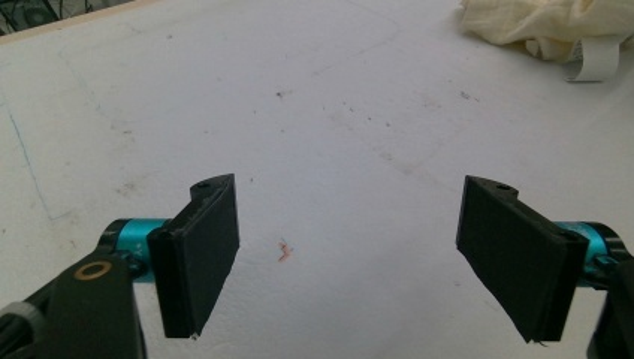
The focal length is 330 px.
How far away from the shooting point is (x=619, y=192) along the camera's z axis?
0.20m

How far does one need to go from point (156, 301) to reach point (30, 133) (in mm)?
178

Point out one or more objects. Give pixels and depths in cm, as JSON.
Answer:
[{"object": "cloth", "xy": [549, 26], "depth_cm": 27.2}]

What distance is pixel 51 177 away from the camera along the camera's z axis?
207mm

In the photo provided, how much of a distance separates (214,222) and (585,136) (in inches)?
10.27

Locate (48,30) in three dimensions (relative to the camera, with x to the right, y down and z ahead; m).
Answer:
(-0.280, -0.155, 0.336)

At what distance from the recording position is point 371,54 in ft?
0.98

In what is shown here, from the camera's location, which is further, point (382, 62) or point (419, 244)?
point (382, 62)

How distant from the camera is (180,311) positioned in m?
0.07

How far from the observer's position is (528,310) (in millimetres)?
74

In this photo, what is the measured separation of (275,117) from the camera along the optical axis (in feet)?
0.80

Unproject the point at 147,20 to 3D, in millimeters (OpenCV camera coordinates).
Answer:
(-185, -174, 351)

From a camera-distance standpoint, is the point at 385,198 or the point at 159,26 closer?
the point at 385,198

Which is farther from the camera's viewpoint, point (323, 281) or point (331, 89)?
point (331, 89)

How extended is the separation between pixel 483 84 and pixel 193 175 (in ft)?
0.78

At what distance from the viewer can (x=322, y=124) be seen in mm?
237

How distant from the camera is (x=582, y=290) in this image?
0.16 m

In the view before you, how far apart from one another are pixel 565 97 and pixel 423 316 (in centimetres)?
22.2
